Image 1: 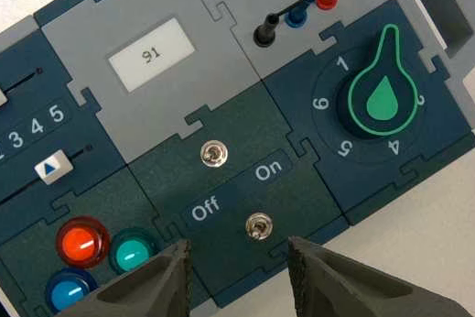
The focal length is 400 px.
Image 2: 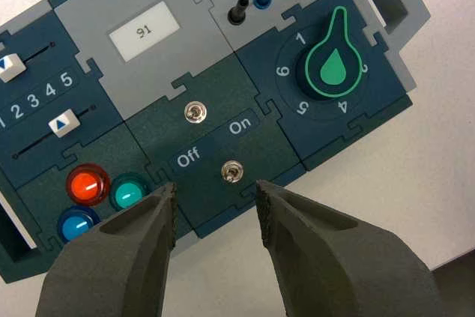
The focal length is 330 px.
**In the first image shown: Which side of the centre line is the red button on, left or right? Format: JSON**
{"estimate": "left"}

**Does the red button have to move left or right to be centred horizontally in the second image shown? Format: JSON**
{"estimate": "right"}

